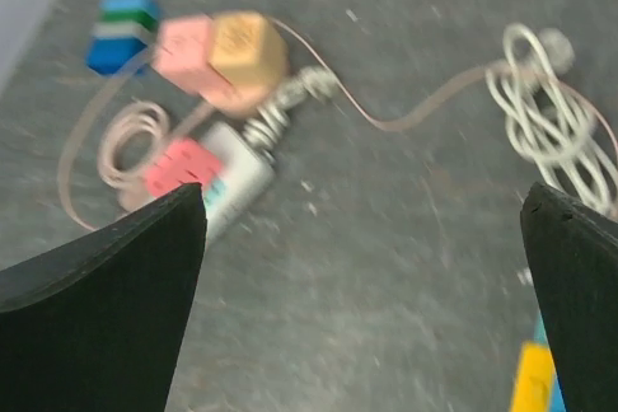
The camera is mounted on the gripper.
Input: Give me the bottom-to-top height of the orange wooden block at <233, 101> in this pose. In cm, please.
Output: 3.1
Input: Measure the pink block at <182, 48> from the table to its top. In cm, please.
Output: 9.0
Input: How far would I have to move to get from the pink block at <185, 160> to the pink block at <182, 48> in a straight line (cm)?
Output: 12.0
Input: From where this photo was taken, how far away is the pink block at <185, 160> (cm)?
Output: 53.0
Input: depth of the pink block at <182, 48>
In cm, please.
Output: 56.6
